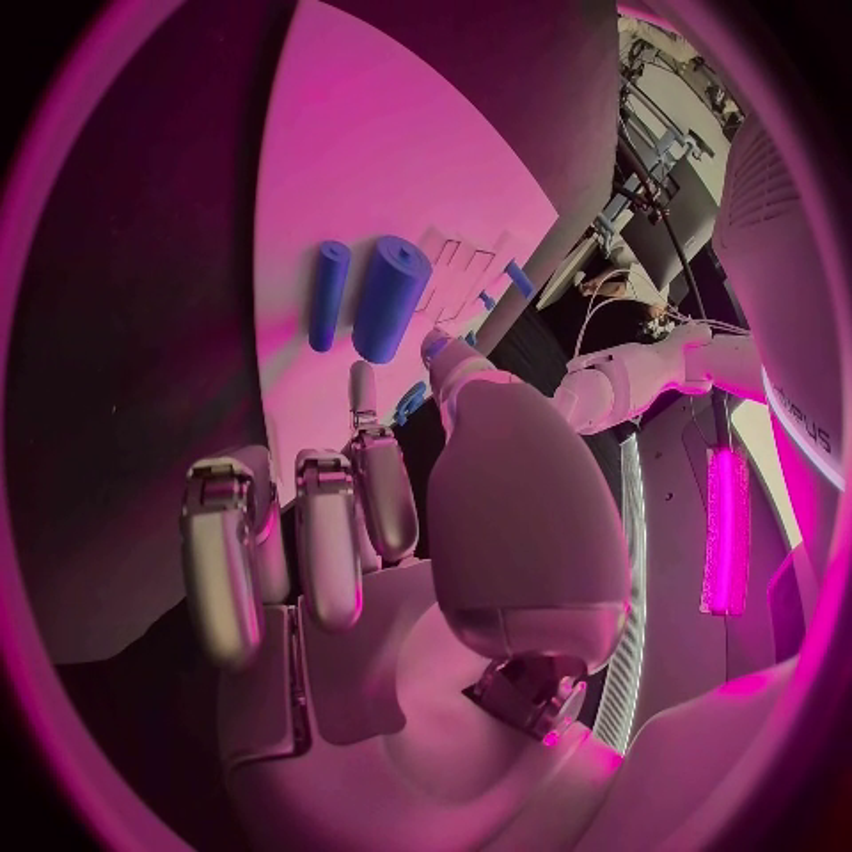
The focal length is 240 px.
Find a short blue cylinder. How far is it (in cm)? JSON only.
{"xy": [398, 274], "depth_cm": 10.7}
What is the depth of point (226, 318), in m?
0.08
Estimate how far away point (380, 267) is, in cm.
10.9
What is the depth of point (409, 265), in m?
0.11
